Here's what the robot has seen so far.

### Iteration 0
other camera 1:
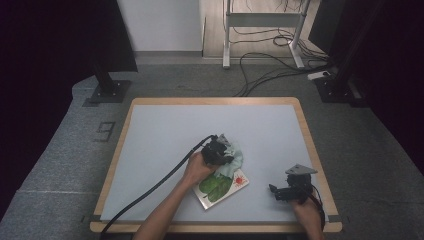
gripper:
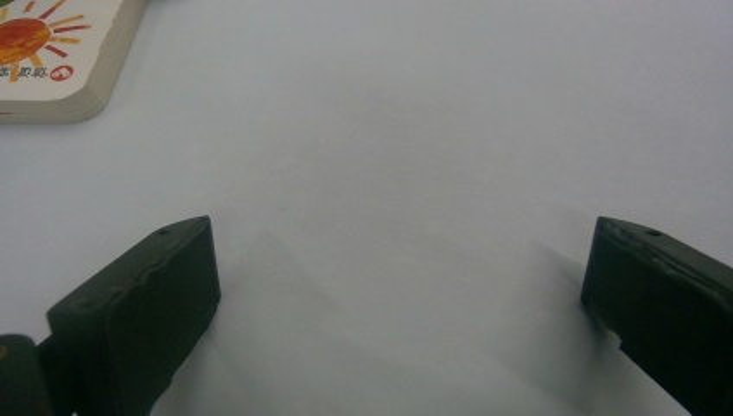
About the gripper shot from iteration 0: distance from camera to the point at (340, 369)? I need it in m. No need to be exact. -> 0.09
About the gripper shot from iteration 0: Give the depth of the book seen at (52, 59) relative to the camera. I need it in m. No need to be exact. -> 0.12

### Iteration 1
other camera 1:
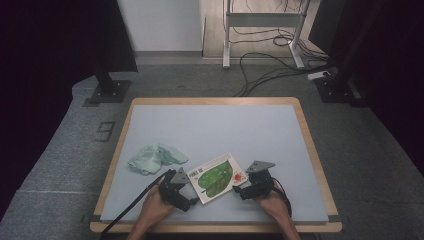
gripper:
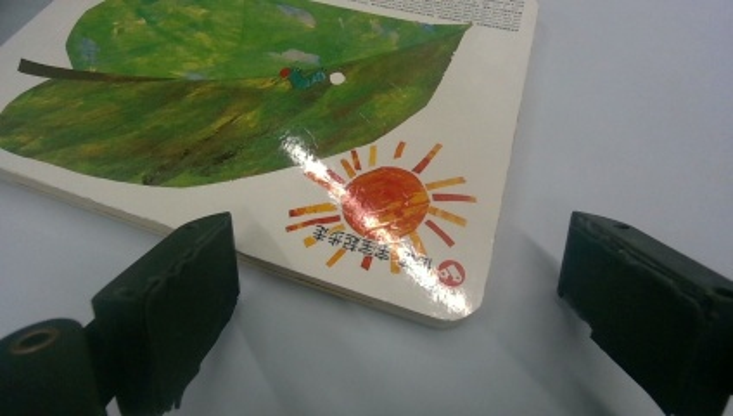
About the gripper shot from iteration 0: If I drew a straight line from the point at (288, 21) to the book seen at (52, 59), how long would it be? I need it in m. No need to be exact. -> 0.08
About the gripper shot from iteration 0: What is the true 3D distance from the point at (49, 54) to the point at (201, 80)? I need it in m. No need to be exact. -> 0.05
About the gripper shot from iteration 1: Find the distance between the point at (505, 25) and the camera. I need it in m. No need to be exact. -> 0.14
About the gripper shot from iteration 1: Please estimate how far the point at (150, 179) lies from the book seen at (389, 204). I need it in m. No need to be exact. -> 0.07
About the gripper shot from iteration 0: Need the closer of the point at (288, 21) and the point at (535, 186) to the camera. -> point at (535, 186)
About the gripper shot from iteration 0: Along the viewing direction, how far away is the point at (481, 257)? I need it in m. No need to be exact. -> 0.10
